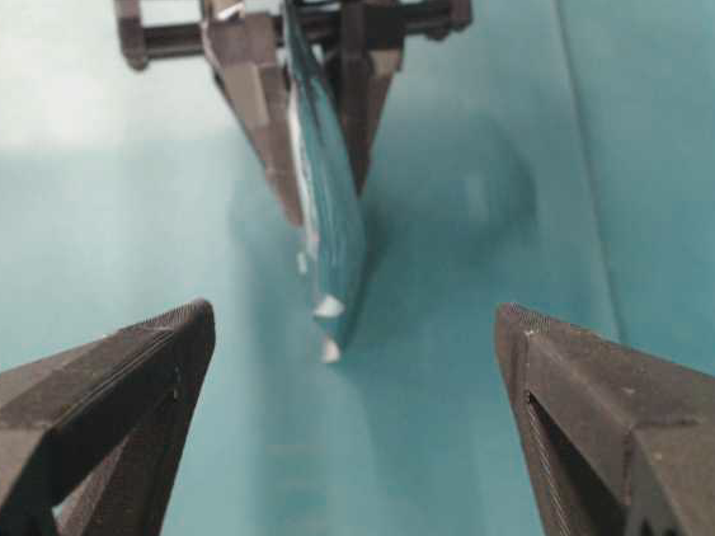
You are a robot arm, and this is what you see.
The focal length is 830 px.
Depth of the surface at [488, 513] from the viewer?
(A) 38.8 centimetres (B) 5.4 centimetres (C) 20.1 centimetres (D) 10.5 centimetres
(A) 38.8 centimetres

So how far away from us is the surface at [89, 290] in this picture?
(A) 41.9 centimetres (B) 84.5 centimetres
(A) 41.9 centimetres

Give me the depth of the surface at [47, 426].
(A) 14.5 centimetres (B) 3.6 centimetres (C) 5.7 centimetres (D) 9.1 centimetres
(D) 9.1 centimetres

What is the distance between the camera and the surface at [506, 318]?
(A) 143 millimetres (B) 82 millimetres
(A) 143 millimetres

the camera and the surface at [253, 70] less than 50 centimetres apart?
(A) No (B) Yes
(B) Yes

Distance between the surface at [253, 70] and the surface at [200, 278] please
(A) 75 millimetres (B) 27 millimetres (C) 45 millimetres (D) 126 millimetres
(D) 126 millimetres

